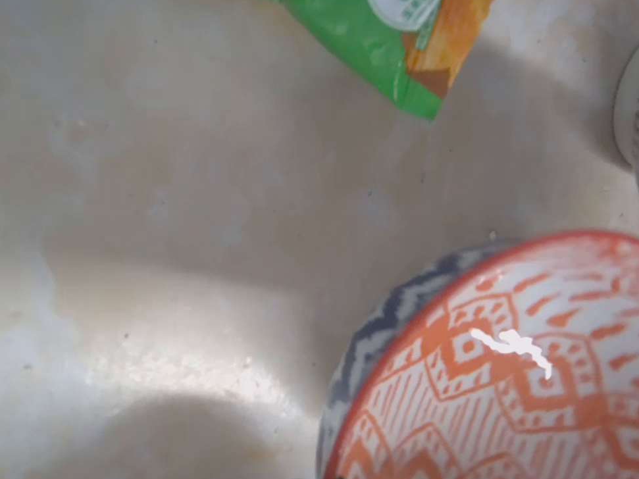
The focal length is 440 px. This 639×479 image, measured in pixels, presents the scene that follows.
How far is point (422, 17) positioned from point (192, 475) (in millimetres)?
141

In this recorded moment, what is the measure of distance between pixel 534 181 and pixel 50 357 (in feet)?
0.526

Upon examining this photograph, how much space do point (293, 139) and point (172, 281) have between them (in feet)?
0.165

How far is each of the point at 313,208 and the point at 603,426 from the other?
4.10 inches

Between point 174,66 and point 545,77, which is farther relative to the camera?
point 545,77

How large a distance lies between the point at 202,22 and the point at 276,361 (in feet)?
0.309

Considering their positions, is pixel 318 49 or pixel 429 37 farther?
pixel 318 49

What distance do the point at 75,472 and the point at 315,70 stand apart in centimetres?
12.9

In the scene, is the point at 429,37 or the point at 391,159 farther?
the point at 391,159

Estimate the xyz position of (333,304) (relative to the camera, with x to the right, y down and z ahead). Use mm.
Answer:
(4, 20, 143)

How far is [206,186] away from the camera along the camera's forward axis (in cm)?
11.8

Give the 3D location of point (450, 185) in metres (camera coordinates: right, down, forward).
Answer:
(0.042, -0.016, 0.145)

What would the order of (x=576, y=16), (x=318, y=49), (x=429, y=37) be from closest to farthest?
(x=429, y=37) → (x=318, y=49) → (x=576, y=16)

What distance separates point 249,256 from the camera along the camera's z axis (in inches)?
5.05

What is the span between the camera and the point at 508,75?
5.55 inches

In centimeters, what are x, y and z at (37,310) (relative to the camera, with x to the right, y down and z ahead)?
(-7.3, 1.7, 11.2)

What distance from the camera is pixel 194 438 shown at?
14.0cm

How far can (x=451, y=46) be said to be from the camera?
100mm

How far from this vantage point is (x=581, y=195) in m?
0.166

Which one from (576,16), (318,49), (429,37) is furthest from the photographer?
(576,16)

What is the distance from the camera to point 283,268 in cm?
13.3

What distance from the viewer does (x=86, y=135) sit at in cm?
10.5

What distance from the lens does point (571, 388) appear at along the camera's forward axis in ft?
0.437
